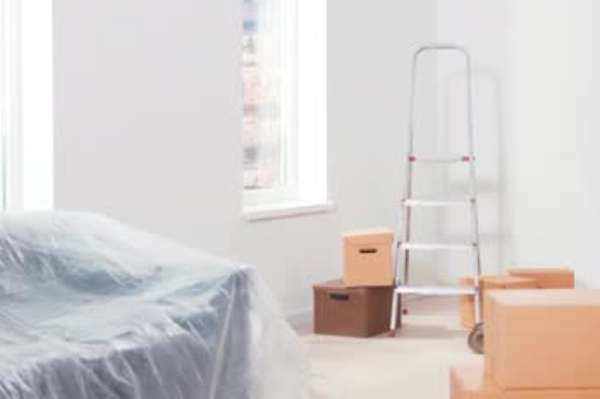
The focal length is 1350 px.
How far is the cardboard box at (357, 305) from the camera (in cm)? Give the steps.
Edge pixels: (312, 308), (390, 308)
Actual size ≈ 33.5 cm
Size in pixels = 390 − 312 = 78 px
Depth = focal length × actual size ÷ size in pixels = 1350 × 33.5 ÷ 78 = 579.8 cm
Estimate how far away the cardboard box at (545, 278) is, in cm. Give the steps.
Edge pixels: (507, 273), (574, 273)
Actual size ≈ 29.4 cm
Size in pixels = 574 − 507 = 67 px
Depth = focal length × actual size ÷ size in pixels = 1350 × 29.4 ÷ 67 = 592.4 cm
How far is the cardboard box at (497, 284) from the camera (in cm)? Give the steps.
Edge pixels: (460, 324), (533, 279)
Actual size ≈ 36.3 cm
Size in pixels = √((533 − 460)² + (324 − 279)²) = 86 px
Depth = focal length × actual size ÷ size in pixels = 1350 × 36.3 ÷ 86 = 569.8 cm
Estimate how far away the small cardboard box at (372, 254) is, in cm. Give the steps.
Edge pixels: (368, 229), (368, 286)
Actual size ≈ 24.2 cm
Size in pixels = 286 − 229 = 57 px
Depth = focal length × actual size ÷ size in pixels = 1350 × 24.2 ÷ 57 = 573.2 cm
